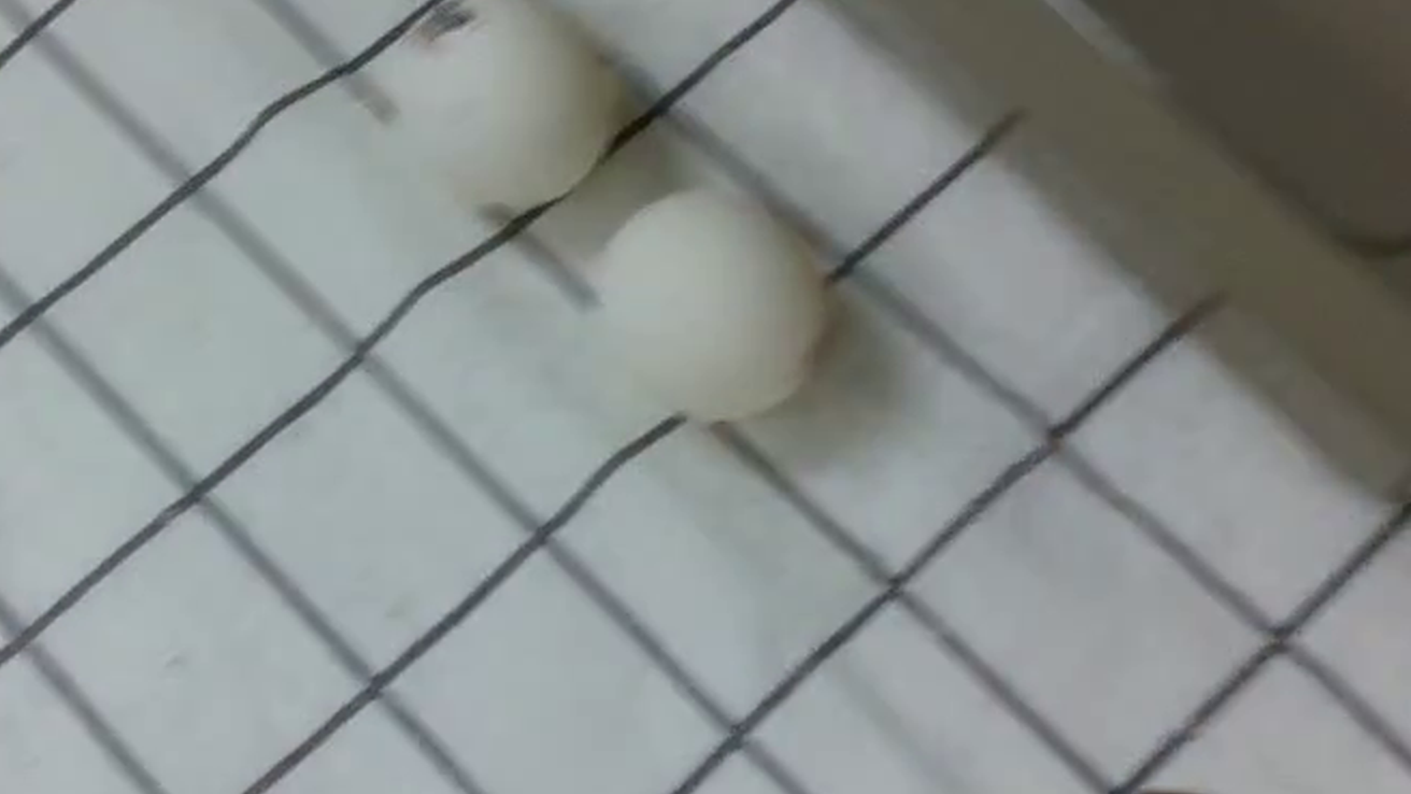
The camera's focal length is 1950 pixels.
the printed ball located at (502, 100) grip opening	4 centimeters.
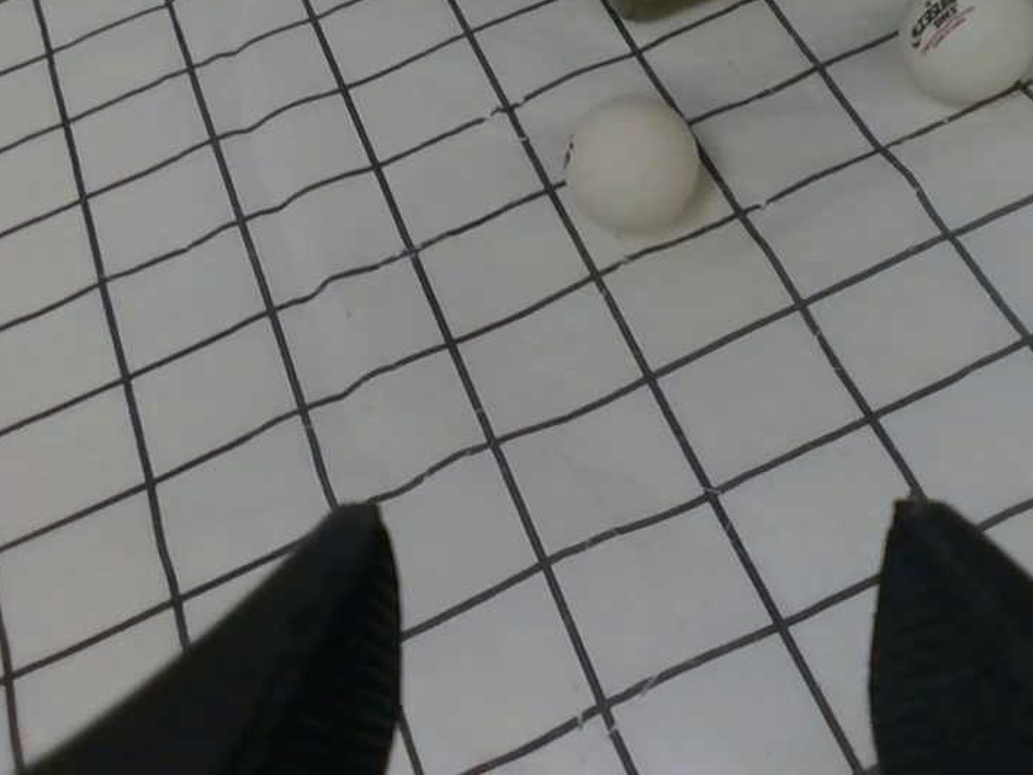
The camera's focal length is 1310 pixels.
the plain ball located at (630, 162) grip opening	4 centimeters.
